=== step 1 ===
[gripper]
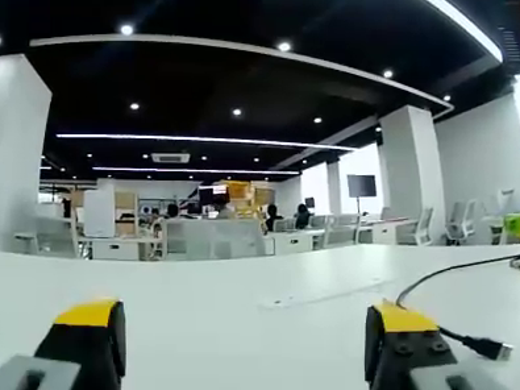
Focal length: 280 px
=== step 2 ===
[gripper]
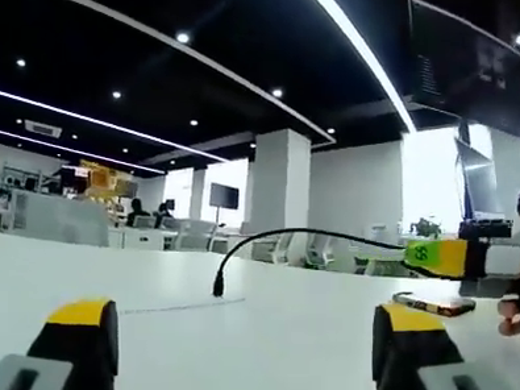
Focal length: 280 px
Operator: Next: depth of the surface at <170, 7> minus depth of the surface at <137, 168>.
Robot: I'd say -11.4 feet.
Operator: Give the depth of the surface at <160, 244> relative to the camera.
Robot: 7.8 feet or so.
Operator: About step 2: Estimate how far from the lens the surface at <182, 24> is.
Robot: Approximately 8.0 feet.
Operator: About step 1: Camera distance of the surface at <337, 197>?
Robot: The camera is 19.5 feet from the surface at <337, 197>.
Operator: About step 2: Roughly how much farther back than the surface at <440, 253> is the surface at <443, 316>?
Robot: About 0.5 feet further away.
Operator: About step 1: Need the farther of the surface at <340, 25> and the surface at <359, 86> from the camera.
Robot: The surface at <359, 86>, I'd say.
